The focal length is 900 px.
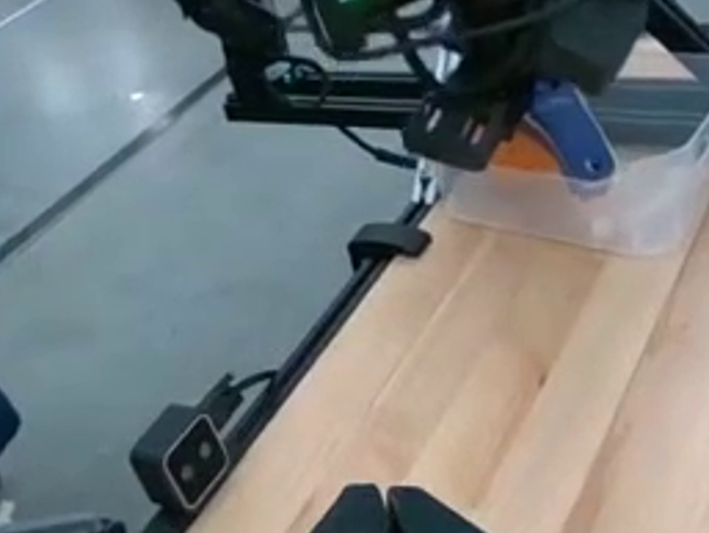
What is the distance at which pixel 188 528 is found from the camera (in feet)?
1.616

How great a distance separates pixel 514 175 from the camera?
25.11 inches

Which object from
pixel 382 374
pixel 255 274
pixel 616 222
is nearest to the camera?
pixel 382 374

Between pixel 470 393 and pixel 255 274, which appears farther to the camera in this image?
pixel 255 274

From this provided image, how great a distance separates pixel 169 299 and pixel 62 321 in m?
0.293

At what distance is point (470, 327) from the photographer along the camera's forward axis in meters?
0.590

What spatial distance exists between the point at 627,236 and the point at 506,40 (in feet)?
0.563

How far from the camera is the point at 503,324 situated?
0.587 meters

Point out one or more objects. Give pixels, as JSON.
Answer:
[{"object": "basket", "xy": [644, 153]}]

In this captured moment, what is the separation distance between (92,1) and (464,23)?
4262 mm

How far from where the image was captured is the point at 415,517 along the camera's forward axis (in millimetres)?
92

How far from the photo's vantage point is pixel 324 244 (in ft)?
7.546

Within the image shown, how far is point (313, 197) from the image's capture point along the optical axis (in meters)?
2.492

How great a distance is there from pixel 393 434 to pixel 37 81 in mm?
3518

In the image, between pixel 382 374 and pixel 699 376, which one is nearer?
pixel 699 376

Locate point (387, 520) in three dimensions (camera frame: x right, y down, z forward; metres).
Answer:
(0.003, 0.026, 0.091)

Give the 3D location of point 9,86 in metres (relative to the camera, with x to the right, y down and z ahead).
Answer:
(-1.425, -0.733, 3.712)

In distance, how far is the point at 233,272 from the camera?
7.461ft
